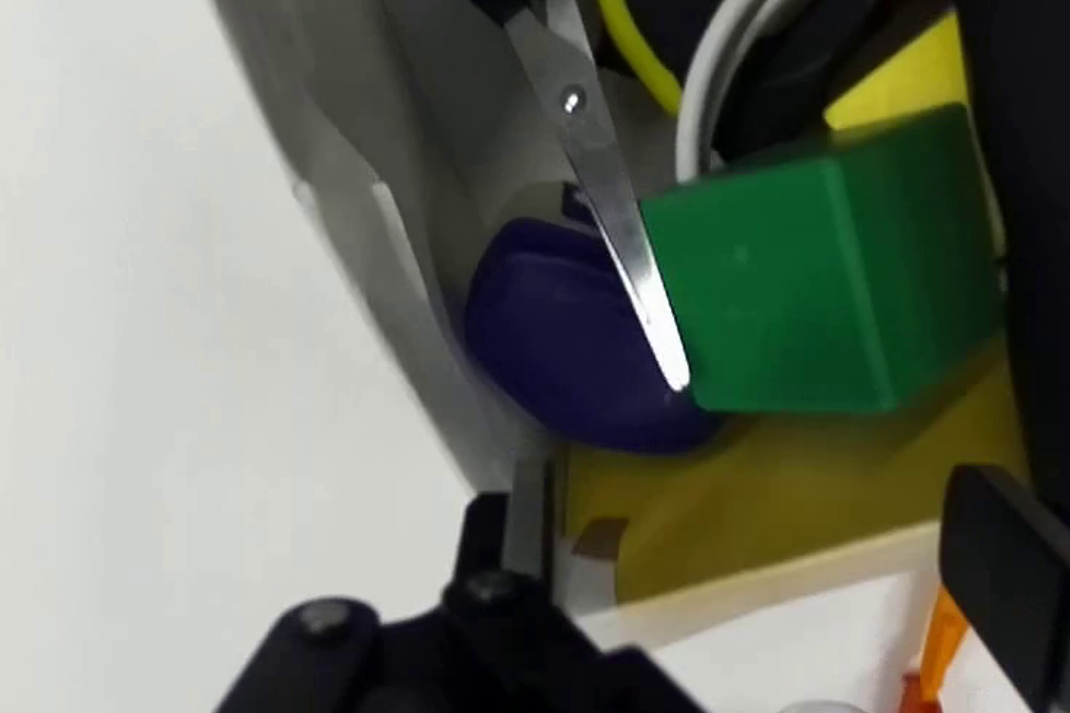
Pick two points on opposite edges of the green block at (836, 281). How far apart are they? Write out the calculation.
Actual span ~ 5.1 cm
Edge pixels: (801, 150), (872, 413)
Span in the image = sqrt((872 - 801)**2 + (413 - 150)**2) = 272 px
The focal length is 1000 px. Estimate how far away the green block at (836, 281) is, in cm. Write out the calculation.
Depth = focal length * actual span / span in the image = 1000 * 5.1 / 272 = 18.8 cm
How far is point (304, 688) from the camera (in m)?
0.102
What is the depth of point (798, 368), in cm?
20.0
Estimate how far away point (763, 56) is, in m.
0.231
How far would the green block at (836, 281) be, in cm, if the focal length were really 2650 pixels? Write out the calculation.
Depth = focal length * actual span / span in the image = 2650 * 5.1 / 272 = 49.7 cm
